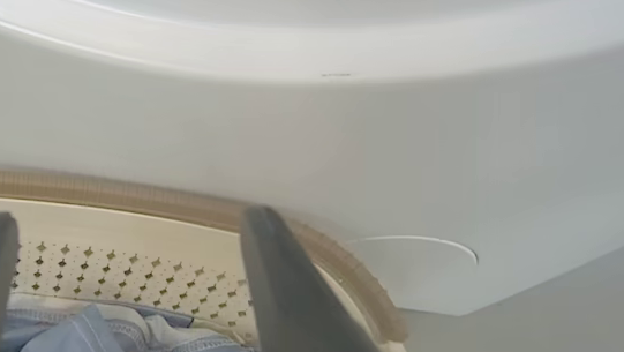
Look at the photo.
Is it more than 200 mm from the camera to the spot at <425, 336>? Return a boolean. true
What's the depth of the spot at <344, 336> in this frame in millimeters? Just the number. 77
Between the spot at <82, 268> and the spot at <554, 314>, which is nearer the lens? spot at <82, 268>
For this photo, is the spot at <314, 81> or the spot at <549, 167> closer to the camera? spot at <314, 81>
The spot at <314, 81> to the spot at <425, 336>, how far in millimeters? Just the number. 317
